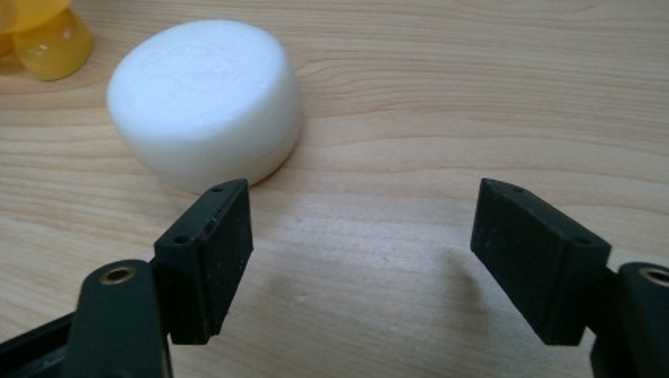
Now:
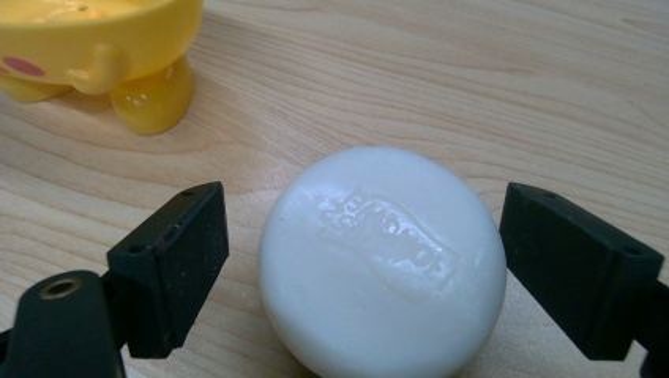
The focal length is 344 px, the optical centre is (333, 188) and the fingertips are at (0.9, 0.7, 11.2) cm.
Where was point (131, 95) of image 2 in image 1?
[33, 48]
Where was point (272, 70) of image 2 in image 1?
[158, 23]
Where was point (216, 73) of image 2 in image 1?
[114, 33]
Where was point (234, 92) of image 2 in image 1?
[126, 42]
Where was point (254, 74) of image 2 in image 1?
[144, 28]
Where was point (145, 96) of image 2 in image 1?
[45, 47]
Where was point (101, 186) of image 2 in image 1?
[15, 118]
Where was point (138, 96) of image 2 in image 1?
[38, 48]
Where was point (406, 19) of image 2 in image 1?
out of view
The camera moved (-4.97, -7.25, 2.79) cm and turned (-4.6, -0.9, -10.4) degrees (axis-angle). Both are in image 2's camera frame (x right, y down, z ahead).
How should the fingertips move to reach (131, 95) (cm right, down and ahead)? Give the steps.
Match in image 1: (33, 48)
Lens distortion: small
With the camera's turn undone = (33, 48) rotated by (4.6, 0.9, 10.4) degrees = (63, -37)
Parallax in y = -37 - 95 = -132 px
Pixels from centre = -37 - 188 = -225 px
Depth = (focal length * move down - pixels from centre * move ahead) / parallax = (344 * (-7.25) - (-225) * 2.79) / (-132) = (-2494 - (-627.75)) / (-132) = -1866.25 / (-132) = 14.1 cm
Right of the camera = (x - centre x) * depth / focal length = (131 - 333) * 14.1 / 344 = -8.3 cm
Down from the camera = (y - centre y) * depth / focal length = (95 - 188) * 14.1 / 344 = -3.8 cm
Offset = (right, down, depth) - fingertips = (-8.3, -3.8, 14.1) - (0.9, 0.7, 11.2) = (-9.2, -4.5, 2.9) cm
Between the fingers? no
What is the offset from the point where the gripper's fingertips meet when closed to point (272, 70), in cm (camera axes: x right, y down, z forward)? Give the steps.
Match in image 1: (158, 23)
Lens distortion: small
With the camera's turn undone = (158, 23) rotated by (4.6, 0.9, 10.4) degrees = (193, -41)
Parallax in y = -41 - 70 = -111 px
Pixels from centre = -41 - 188 = -229 px
Depth = (focal length * move down - pixels from centre * move ahead) / parallax = (344 * (-7.25) - (-229) * 2.79) / (-111) = (-2494 - (-638.91)) / (-111) = -1855.09 / (-111) = 16.7 cm
Right of the camera = (x - centre x) * depth / focal length = (272 - 333) * 16.7 / 344 = -3.0 cm
Down from the camera = (y - centre y) * depth / focal length = (70 - 188) * 16.7 / 344 = -5.7 cm
Offset = (right, down, depth) - fingertips = (-3.0, -5.7, 16.7) - (0.9, 0.7, 11.2) = (-3.9, -6.4, 5.5) cm
Between the fingers? no
